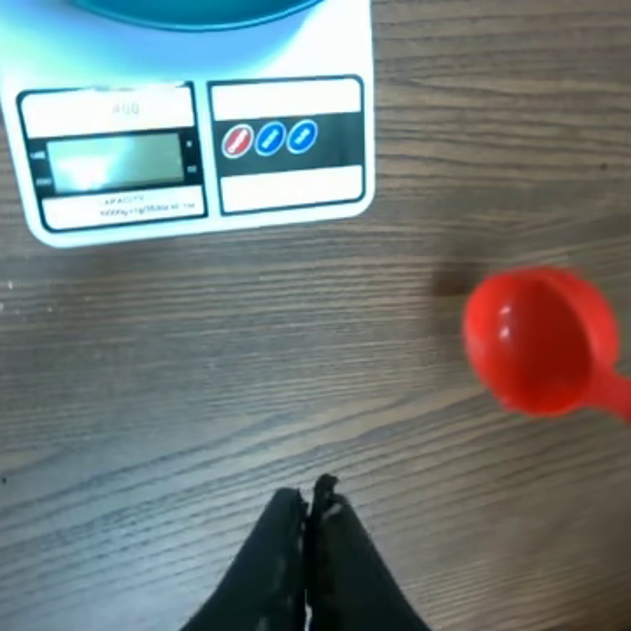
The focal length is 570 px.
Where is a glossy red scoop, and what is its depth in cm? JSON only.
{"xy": [538, 321], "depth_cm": 23.8}
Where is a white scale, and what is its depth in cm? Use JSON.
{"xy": [188, 132], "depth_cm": 23.7}
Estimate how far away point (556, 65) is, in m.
0.29
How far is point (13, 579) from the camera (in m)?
0.28
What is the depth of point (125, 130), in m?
0.23
